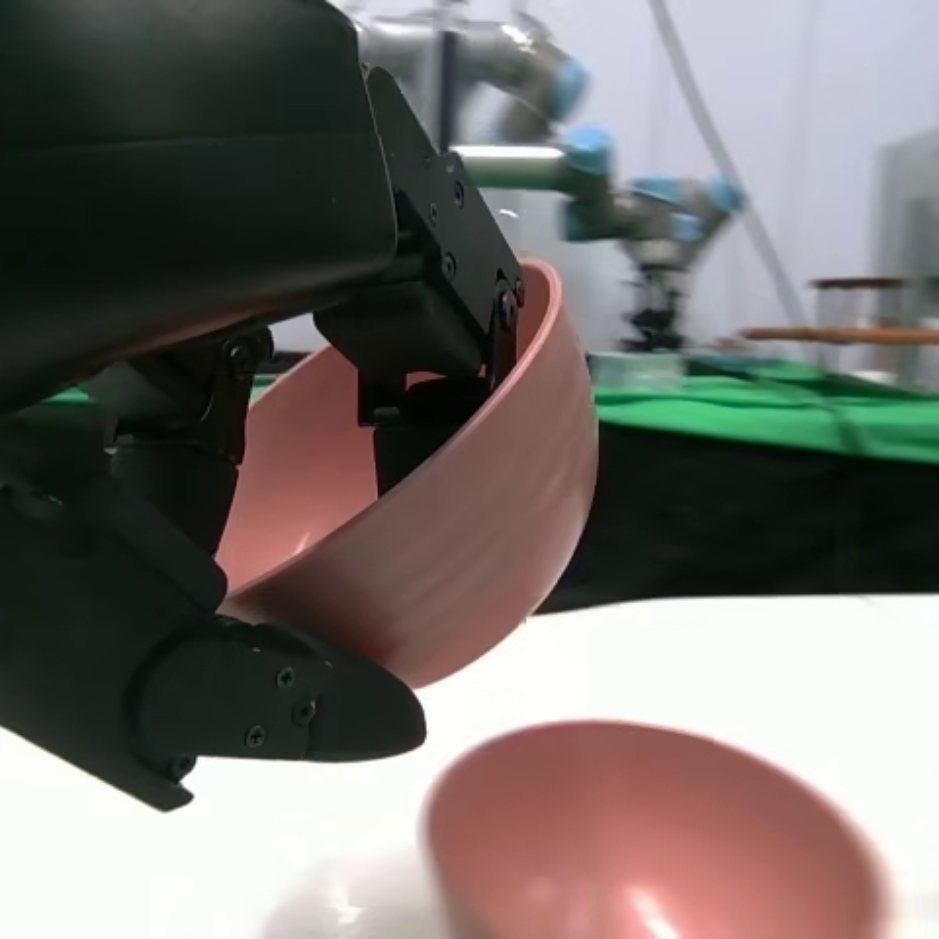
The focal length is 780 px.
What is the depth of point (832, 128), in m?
1.959
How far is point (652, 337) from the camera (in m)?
1.363
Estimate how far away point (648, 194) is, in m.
1.269
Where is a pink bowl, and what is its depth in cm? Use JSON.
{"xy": [589, 830], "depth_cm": 24.1}
